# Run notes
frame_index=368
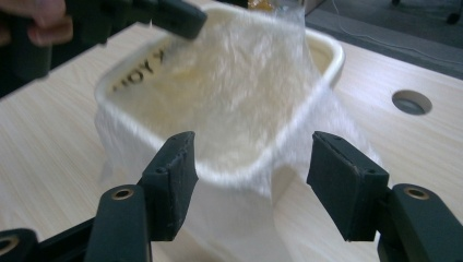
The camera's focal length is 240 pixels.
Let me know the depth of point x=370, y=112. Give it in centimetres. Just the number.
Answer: 32.8
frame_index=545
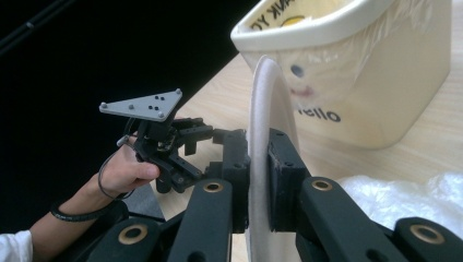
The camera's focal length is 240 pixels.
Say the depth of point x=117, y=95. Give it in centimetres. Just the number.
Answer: 119.6
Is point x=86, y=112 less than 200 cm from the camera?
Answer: Yes.
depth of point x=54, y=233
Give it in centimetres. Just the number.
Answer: 38.1
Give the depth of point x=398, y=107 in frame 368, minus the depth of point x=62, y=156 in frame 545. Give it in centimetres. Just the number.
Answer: -84.1
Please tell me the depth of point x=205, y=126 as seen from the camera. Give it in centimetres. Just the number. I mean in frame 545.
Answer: 34.6
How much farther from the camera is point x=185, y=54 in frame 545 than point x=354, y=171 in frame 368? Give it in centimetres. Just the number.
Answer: 122.2
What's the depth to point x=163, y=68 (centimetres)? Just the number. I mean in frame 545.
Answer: 125.9
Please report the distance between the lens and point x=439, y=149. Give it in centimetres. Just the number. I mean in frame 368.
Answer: 28.6
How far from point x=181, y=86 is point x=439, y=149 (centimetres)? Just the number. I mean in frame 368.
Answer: 31.3
